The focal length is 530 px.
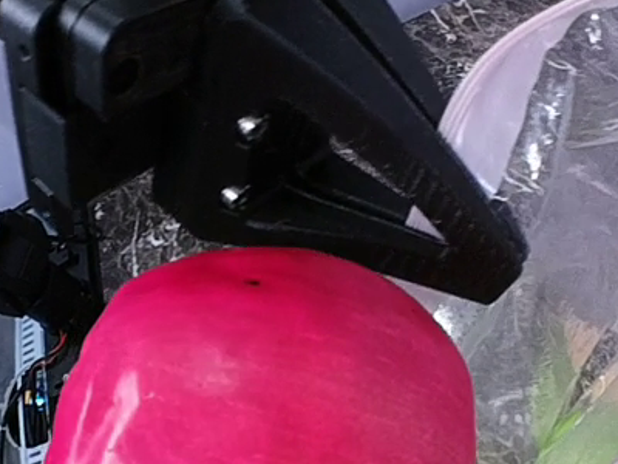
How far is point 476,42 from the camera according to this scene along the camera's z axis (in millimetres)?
537

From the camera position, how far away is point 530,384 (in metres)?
0.341

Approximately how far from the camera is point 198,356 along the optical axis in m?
0.064

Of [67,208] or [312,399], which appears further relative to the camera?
[67,208]

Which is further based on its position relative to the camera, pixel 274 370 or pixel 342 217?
pixel 342 217

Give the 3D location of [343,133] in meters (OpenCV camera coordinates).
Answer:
(0.007, -0.018, 0.098)

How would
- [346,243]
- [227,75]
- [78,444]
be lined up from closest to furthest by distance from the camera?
1. [78,444]
2. [227,75]
3. [346,243]

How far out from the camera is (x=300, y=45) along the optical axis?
3.56 inches

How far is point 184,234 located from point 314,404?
48.3 centimetres

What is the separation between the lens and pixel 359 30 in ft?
0.337

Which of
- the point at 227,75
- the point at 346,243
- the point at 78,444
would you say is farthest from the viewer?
the point at 346,243

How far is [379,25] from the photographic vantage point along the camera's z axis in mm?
106

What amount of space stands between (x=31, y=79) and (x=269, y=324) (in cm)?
6.2

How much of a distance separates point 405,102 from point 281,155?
0.034 meters

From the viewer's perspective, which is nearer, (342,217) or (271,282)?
(271,282)

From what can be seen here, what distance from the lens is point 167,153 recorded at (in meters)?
0.118

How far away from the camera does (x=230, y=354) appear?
64 millimetres

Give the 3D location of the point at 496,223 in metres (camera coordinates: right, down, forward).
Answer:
(0.038, -0.002, 0.103)

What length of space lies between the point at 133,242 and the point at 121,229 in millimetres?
31

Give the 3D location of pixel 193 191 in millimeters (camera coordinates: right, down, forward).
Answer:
(-26, -10, 120)

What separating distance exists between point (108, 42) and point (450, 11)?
1.927ft

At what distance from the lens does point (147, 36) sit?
0.081 meters
